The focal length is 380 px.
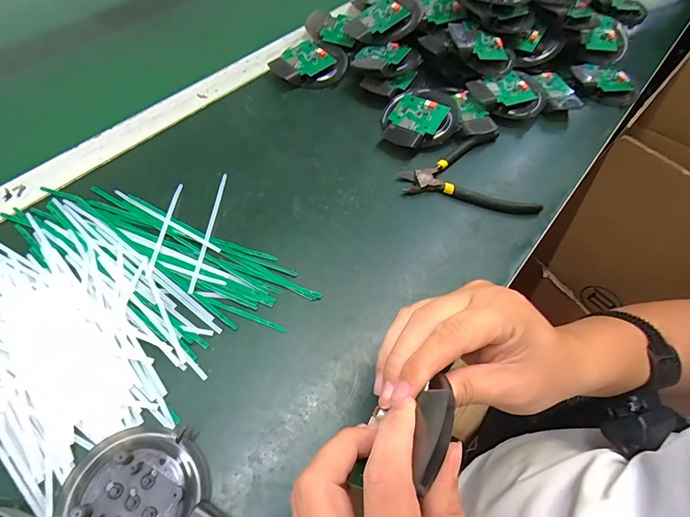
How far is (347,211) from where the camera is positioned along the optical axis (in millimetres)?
392

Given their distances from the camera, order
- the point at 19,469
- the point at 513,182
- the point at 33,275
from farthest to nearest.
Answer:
the point at 513,182, the point at 33,275, the point at 19,469

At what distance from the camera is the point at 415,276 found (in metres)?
0.353

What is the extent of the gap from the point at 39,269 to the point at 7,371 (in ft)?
0.292

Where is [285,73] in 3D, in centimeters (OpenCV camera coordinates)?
(-7.5, -23.4, 48.6)

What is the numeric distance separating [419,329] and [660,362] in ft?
0.722

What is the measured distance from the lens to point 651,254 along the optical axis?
0.700 meters

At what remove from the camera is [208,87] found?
0.483 metres

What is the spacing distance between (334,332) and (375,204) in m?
0.149

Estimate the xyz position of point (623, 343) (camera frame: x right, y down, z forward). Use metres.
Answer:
(0.212, 0.065, 0.283)

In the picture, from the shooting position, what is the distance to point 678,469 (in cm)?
23.1

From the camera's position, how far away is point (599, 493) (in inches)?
10.20

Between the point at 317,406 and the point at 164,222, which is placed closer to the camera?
the point at 317,406

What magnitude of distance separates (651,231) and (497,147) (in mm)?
435

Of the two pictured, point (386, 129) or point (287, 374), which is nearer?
point (287, 374)

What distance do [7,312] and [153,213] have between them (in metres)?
0.137

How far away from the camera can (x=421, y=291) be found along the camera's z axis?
0.345 m

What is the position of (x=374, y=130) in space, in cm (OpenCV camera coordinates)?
(3.5, -15.3, 45.7)

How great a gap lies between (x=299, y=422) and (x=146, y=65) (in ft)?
2.554

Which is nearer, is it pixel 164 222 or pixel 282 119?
pixel 164 222

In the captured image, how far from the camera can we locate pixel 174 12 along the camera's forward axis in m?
0.740

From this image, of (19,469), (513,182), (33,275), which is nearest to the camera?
(19,469)

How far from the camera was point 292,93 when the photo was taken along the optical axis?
0.484 m
